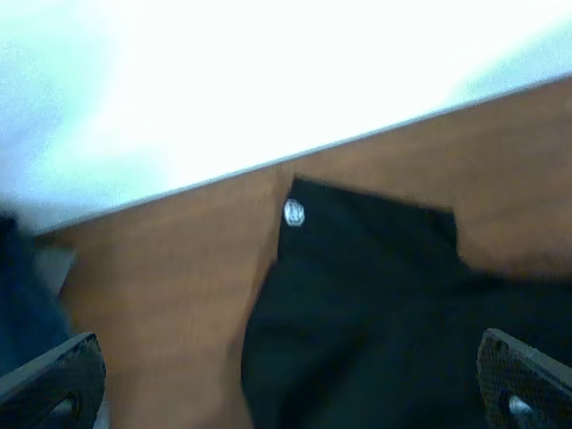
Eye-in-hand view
Prompt: Seen from the camera, which is farther off, the spot at (420, 328) or the spot at (72, 37)?
Response: I'd go with the spot at (420, 328).

Prompt: Find the distance between the spot at (304, 113) and the camera. Measure in centimetres. Roughly is fine.
Response: It's roughly 32 cm from the lens.

Prompt: Give me the difference in range between the spot at (443, 61) and the spot at (284, 50), the first being farther. Measure in centimetres. Roughly is fine.
Response: Around 5 cm deeper.

Prompt: What's the camera's distance to the spot at (454, 333) (centimetres)? Roughly is fine.
Response: Approximately 29 cm.

Prompt: What distance is the spot at (82, 112) from the camera at (centimetres)? Roughly is fine.
Response: It's roughly 26 cm from the lens.

